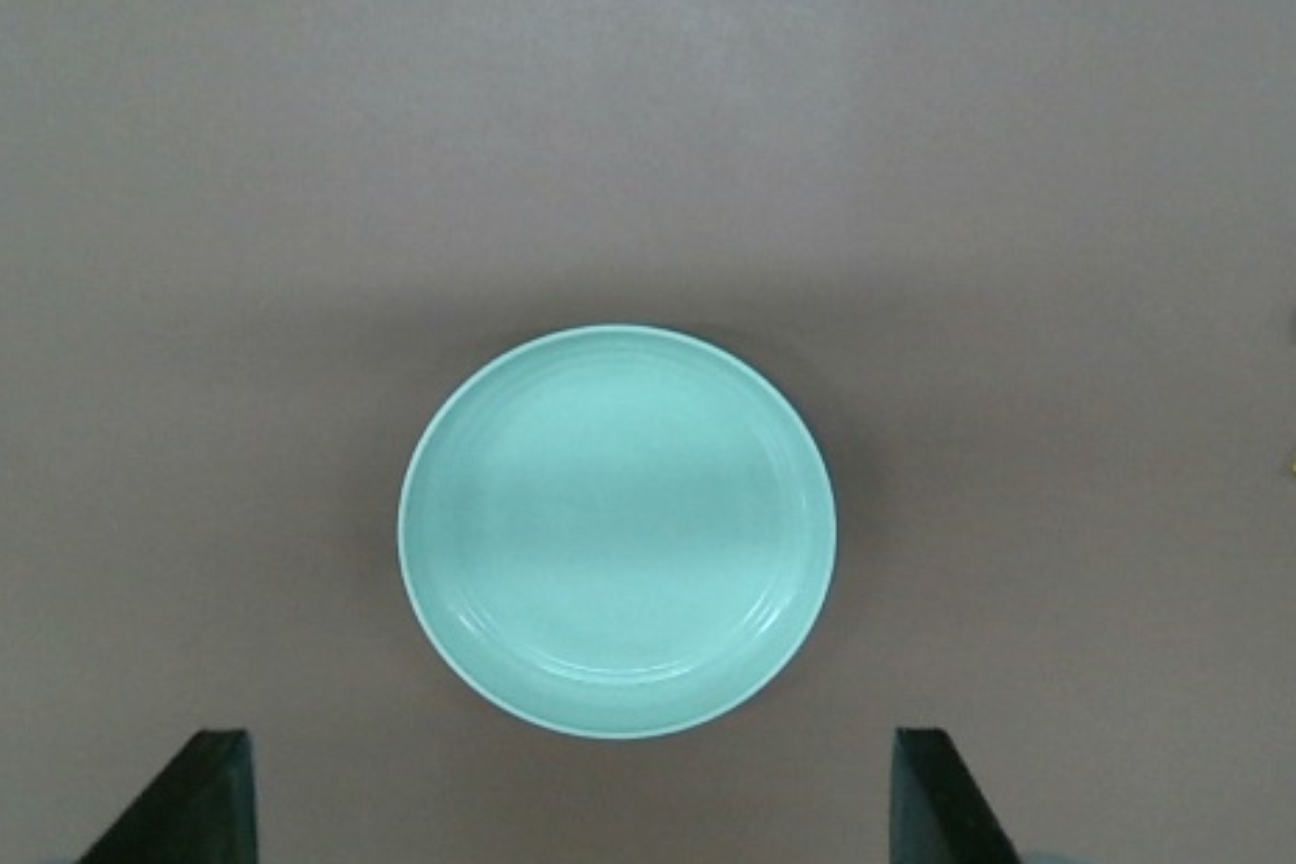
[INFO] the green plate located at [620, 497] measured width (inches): 7.7
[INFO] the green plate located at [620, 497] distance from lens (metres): 0.504
